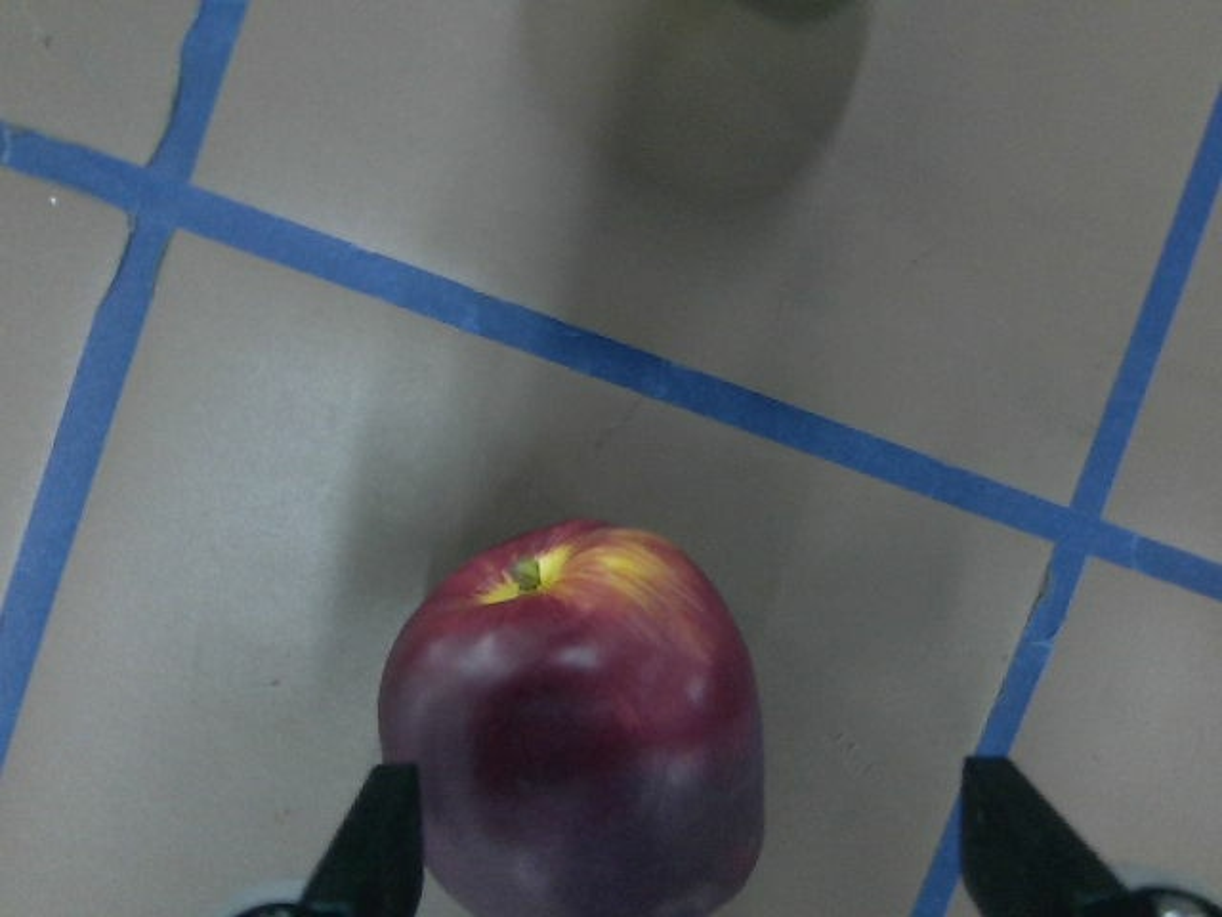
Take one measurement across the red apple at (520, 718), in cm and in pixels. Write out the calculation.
Physical size ≈ 7.4 cm
Edge pixels: (380, 718), (758, 718)
Apparent size = 758 - 380 = 378 px
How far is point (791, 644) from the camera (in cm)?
22.3
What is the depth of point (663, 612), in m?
0.165
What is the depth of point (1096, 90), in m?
0.219
